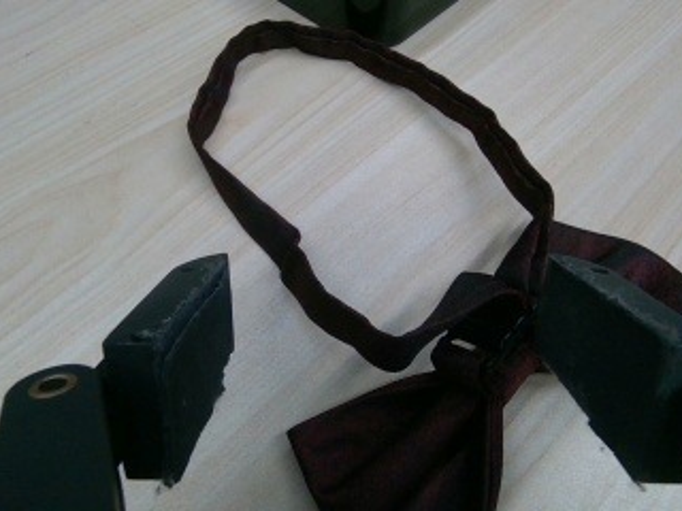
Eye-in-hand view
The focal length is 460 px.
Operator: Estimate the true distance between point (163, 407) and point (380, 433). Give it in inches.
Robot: 3.0 in.
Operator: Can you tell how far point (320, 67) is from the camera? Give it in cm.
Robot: 20.6 cm.
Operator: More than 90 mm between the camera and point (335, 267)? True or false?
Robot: True.
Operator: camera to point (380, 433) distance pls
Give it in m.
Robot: 0.128 m.
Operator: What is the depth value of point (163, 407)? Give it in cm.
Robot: 6.9 cm.
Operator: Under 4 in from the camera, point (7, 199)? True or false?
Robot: False.
